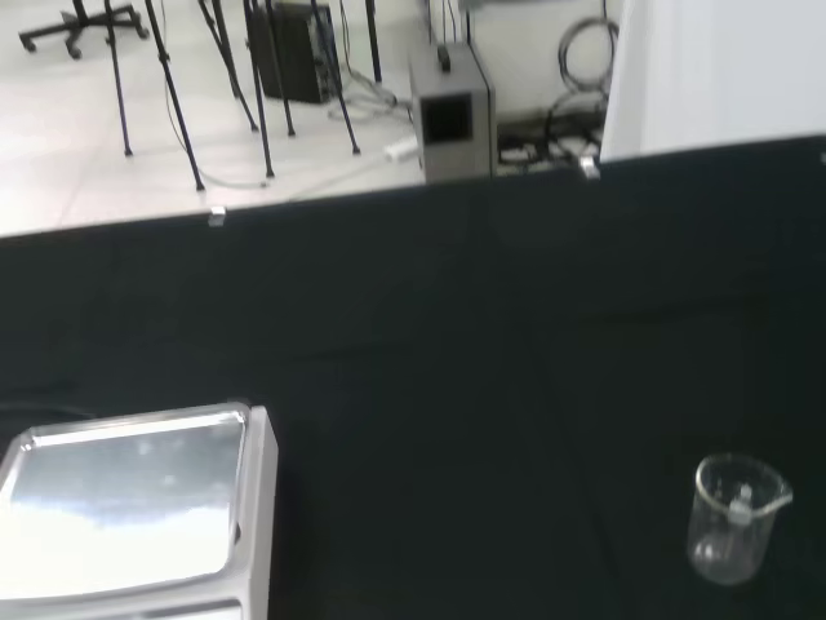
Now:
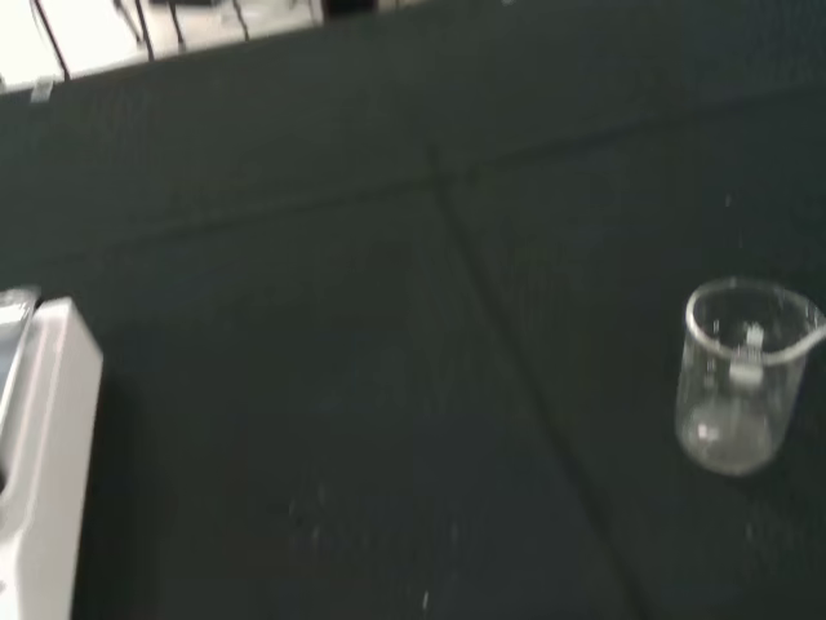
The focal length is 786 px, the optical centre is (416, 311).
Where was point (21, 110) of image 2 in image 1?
[204, 235]
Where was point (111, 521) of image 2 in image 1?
[289, 568]
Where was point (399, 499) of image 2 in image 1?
[487, 577]
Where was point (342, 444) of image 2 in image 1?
[448, 533]
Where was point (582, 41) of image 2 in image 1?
[647, 220]
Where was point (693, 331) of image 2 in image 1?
[699, 488]
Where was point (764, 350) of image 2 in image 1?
[751, 503]
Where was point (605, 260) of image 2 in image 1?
[649, 412]
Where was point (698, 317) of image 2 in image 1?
[704, 478]
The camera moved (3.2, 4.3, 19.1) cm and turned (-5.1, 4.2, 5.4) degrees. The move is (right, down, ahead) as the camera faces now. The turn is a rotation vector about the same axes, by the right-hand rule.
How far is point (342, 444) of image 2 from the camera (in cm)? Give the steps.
Same point in image 1: (448, 533)
Lens distortion: small
With the camera's turn undone = (448, 533) rotated by (5.1, -4.2, -5.4) degrees = (407, 458)
Disparity in x = 407 - 342 = 65 px
Pixels from centre = 407 - 416 = -9 px
Depth = (focal length * move right - pixels from centre * move ahead) / disparity = (786 * 3.2 - (-9) * 19.1) / 65 = (2515.2 - (-171.9)) / 65 = 2687.1 / 65 = 41.3 cm
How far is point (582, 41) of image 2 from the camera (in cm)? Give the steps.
Same point in image 1: (647, 220)
Lens distortion: small
With the camera's turn undone = (647, 220) rotated by (5.1, -4.2, -5.4) degrees = (576, 132)
Disparity in y = 132 - 41 = 91 px
Pixels from centre = 132 - 311 = -179 px
Depth = (focal length * move down - pixels from centre * move ahead) / disparity = (786 * 4.3 - (-179) * 19.1) / 91 = (3379.8 - (-3418.9)) / 91 = 6798.7 / 91 = 74.7 cm
